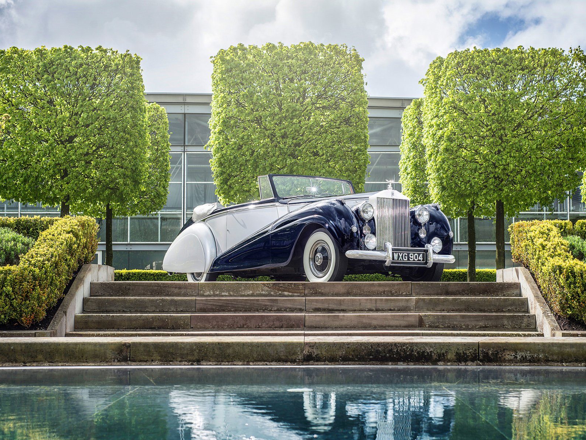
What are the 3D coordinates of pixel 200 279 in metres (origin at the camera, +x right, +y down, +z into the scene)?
(-1.58, 1.02, 10.24)

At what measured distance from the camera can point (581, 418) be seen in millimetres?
3423

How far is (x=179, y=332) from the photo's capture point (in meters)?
6.95

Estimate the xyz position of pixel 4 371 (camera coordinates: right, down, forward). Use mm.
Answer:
(-2406, 1261, 5039)

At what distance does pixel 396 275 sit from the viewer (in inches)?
379

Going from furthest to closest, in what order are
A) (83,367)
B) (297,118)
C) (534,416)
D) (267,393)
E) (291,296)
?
(297,118)
(291,296)
(83,367)
(267,393)
(534,416)

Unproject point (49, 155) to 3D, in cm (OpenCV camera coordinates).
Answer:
(-611, -162, 1515)

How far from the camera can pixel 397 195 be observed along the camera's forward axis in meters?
8.42

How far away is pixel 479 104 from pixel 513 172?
6.41ft

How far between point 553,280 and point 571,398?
3475 mm

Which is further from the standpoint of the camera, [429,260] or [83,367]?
[429,260]

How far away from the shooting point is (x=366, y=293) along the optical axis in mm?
7770

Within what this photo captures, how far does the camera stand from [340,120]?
49.3 feet

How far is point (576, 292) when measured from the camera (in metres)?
6.76

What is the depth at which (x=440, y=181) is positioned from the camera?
15.7 metres

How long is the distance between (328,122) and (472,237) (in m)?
6.09

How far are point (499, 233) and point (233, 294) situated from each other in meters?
10.9

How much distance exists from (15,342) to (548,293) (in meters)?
5.98

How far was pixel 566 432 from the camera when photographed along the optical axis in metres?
3.16

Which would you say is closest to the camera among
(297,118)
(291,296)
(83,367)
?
(83,367)

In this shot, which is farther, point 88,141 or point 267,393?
point 88,141

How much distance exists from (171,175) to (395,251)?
20924mm

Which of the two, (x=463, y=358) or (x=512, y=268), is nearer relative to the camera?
(x=463, y=358)
